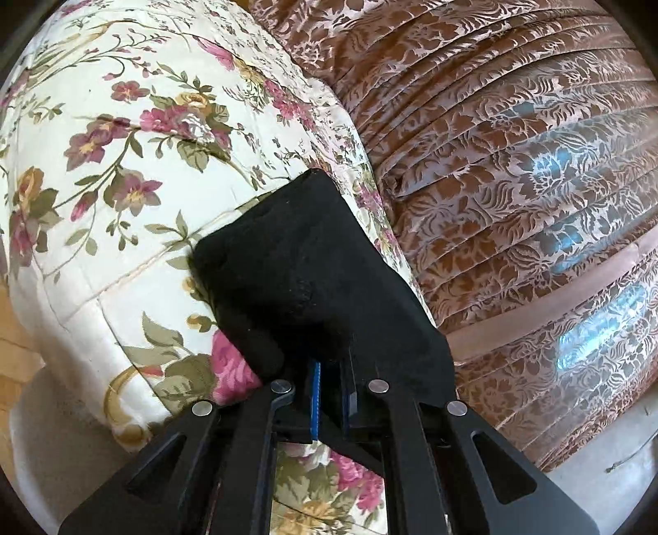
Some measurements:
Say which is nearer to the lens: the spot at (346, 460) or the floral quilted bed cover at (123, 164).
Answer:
the floral quilted bed cover at (123, 164)
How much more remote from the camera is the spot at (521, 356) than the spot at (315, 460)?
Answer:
50.7 centimeters
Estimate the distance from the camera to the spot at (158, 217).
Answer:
7.4 centimeters
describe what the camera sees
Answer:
A black gripper with a piece of black cloth at its fingers, in front of a white floral quilted bundle and a shiny brown patterned one.
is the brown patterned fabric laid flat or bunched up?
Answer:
It's bunched up into a bulging, creased bundle.
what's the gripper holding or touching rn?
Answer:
a piece of black fabric
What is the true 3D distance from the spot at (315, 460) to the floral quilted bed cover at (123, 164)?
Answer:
15.7 centimeters
